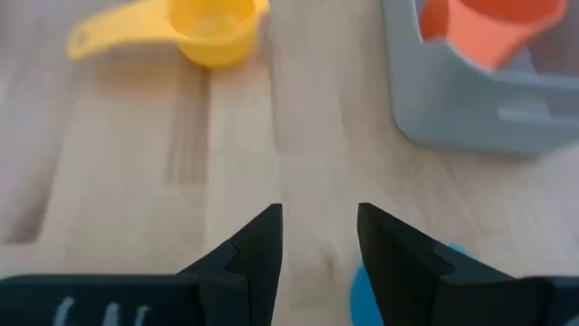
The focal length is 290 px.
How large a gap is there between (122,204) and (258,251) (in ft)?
0.465

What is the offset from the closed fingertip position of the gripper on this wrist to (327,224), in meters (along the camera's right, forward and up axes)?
(0.011, 0.069, -0.018)

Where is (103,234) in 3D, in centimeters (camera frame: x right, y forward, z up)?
(-10.8, 16.7, -4.0)

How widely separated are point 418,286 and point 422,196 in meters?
0.138

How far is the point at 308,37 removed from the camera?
0.790ft

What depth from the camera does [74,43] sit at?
0.198 metres

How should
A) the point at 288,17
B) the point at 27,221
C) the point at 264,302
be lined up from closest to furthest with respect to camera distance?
the point at 264,302 → the point at 27,221 → the point at 288,17

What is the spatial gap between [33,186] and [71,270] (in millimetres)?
59

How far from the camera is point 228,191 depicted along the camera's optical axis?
0.599 feet

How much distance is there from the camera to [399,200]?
0.188 metres

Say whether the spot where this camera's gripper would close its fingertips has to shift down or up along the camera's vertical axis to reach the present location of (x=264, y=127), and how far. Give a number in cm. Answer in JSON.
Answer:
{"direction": "up", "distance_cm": 4.4}

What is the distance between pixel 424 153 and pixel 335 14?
14.3 cm

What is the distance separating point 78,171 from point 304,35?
19.1 cm

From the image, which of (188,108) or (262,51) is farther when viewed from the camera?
(262,51)

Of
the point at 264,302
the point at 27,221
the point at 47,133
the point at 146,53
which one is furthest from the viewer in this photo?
the point at 146,53

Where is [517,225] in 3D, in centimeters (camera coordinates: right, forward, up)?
(14.5, 18.6, -3.9)

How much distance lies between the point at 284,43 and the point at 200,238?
163 millimetres

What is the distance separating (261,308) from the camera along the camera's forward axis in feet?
0.224

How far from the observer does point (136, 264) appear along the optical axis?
0.530 ft

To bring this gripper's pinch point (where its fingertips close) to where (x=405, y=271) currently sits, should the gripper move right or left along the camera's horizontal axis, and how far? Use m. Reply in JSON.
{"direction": "right", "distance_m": 0.017}

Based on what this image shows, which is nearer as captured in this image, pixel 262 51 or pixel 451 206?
pixel 451 206

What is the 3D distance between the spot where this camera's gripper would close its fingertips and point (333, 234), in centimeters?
7.2

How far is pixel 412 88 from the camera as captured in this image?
0.572 ft

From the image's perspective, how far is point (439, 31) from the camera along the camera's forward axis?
0.203 m

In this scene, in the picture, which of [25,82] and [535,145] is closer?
[535,145]

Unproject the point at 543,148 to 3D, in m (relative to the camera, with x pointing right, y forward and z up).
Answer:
(0.162, 0.187, 0.011)

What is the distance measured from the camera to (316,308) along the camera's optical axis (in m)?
0.159
